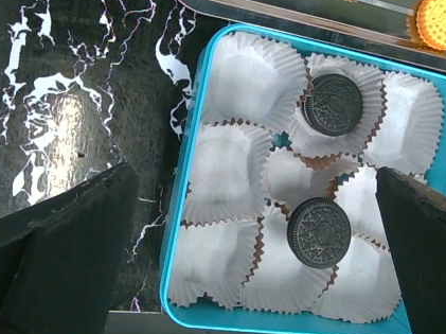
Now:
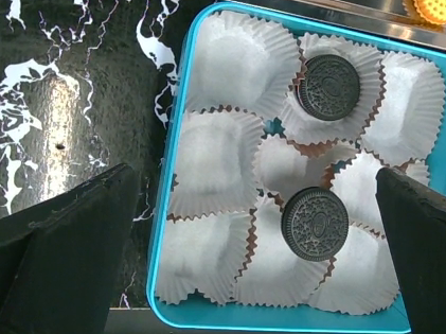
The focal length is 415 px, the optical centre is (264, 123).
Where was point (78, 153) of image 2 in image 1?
[98, 161]
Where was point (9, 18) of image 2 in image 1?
[40, 35]
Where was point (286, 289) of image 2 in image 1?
[291, 296]
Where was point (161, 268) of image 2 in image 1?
[173, 273]
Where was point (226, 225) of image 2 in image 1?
[234, 233]
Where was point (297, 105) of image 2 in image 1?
[303, 121]
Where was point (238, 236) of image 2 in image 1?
[246, 244]
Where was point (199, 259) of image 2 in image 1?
[208, 265]
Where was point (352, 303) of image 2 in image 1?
[353, 312]
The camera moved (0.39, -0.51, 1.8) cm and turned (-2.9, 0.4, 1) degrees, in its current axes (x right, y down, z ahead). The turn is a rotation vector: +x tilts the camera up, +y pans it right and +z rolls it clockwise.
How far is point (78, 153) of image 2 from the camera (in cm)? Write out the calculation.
In image 1: (98, 161)
Lens distortion: small
With the camera's turn undone = (98, 161) rotated by (2.9, -0.4, -1) degrees = (96, 143)
Shift in x = 96 - 78 = 18 px
Pixels from centre = 96 - 264 = -168 px
Depth = (focal length * move right - pixels from centre * move ahead) / shift = (415 * 0.39 - (-168) * 1.8) / 18 = (161.85 - (-302.4)) / 18 = 464.25 / 18 = 25.8 cm
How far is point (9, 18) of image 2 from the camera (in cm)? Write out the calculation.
In image 1: (40, 35)
Lens distortion: small
With the camera's turn undone = (40, 35) rotated by (2.9, -0.4, -1) degrees = (32, 16)
Shift in x = 32 - 9 = 23 px
Pixels from centre = 32 - 264 = -232 px
Depth = (focal length * move right - pixels from centre * move ahead) / shift = (415 * 0.39 - (-232) * 1.8) / 23 = (161.85 - (-417.6)) / 23 = 579.45 / 23 = 25.2 cm
